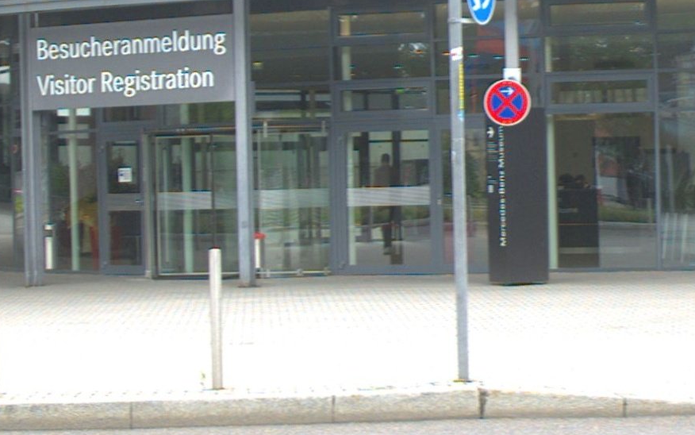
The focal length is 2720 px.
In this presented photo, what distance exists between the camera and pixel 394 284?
3627 centimetres

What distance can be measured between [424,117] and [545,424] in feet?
75.9

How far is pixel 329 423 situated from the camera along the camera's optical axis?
16.7 metres

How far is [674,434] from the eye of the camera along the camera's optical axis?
16.1 meters

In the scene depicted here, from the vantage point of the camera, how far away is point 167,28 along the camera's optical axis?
38626mm

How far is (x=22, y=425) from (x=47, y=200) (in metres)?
23.1

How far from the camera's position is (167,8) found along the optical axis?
4209cm

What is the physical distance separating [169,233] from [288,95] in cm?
387

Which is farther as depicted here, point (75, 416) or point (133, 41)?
point (133, 41)

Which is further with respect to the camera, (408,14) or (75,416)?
(408,14)

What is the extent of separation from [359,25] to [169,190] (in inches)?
148

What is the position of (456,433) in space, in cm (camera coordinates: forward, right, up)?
(1624, 65, -128)

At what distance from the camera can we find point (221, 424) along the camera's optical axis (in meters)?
16.8

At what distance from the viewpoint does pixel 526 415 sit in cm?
1677

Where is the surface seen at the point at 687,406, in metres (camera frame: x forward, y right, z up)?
(16.90, 2.11, -1.17)

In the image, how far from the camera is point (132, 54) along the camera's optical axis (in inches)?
1536

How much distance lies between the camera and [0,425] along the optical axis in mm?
16957

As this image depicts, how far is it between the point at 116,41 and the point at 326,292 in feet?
21.7

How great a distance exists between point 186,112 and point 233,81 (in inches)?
162

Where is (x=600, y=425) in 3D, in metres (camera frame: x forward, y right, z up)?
(16.63, 1.54, -1.26)
